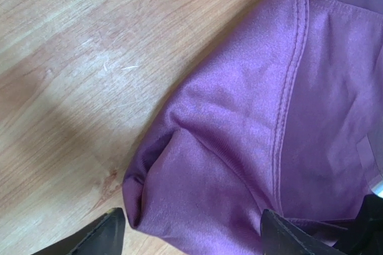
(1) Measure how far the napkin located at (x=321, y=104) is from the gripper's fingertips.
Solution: Approx. 0.141m.
